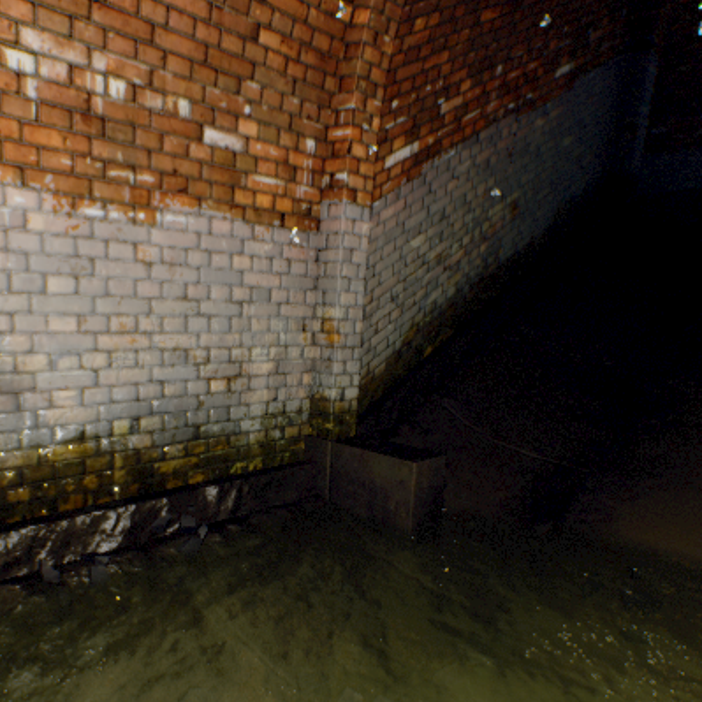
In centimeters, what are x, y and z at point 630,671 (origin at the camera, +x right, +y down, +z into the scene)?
(137, 159, 276)

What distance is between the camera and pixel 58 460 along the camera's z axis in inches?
105

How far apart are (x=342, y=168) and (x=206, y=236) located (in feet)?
3.41

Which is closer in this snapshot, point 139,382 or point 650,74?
point 139,382

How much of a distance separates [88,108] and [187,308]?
1.06 metres

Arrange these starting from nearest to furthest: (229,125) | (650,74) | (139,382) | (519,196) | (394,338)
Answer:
(139,382) < (229,125) < (394,338) < (519,196) < (650,74)

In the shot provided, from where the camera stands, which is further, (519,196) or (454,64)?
(519,196)

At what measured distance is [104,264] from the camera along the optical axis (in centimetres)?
281

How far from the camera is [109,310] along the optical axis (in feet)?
9.33

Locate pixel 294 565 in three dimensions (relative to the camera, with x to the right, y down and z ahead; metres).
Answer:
(-0.34, 1.29, 3.20)

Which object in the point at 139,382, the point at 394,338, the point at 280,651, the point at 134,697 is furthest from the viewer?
the point at 394,338

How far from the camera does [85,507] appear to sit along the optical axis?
9.09ft

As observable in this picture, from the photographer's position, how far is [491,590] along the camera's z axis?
3245mm

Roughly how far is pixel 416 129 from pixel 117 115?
244 cm

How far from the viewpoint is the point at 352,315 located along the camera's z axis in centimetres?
394

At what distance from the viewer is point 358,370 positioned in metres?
4.03

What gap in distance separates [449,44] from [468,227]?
54.8 inches

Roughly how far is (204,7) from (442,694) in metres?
3.59

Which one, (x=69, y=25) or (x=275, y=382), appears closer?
(x=69, y=25)

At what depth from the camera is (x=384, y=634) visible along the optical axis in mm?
2787

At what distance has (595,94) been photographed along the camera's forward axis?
695cm

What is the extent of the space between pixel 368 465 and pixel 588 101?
525cm

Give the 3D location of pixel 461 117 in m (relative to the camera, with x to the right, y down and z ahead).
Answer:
(0.86, -1.85, 5.03)
